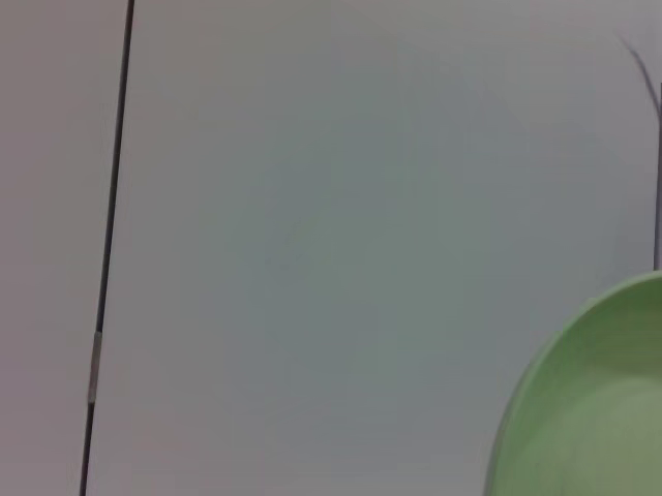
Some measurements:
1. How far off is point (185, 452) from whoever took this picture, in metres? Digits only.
0.411
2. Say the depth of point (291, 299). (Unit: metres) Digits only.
0.427
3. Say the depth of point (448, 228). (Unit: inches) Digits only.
17.8
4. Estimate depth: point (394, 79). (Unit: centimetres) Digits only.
44.8
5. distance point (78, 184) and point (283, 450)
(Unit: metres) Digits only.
0.219
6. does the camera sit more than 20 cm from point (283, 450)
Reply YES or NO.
YES
